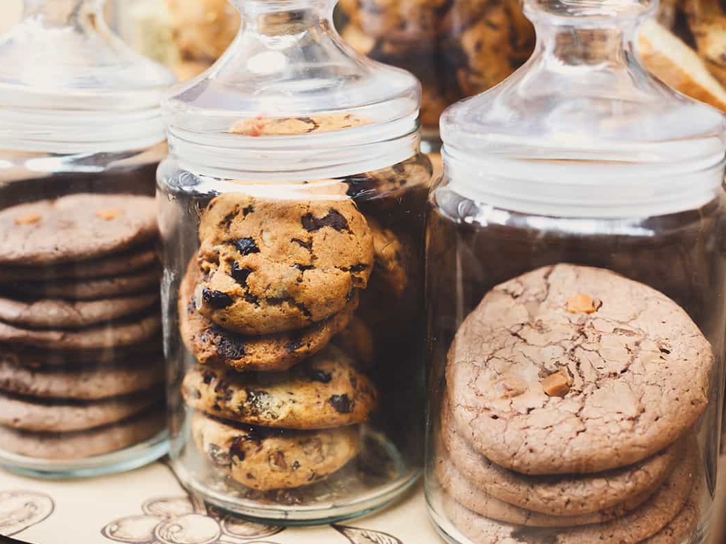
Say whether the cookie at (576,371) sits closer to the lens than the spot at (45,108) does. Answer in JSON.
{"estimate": true}
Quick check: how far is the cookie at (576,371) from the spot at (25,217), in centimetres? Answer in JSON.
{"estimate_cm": 24.5}
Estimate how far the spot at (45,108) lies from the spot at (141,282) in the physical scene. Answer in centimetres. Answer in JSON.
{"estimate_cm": 8.3}
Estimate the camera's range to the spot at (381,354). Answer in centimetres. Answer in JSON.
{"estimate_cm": 54.5}
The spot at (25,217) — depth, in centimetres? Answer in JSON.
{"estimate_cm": 58.4}
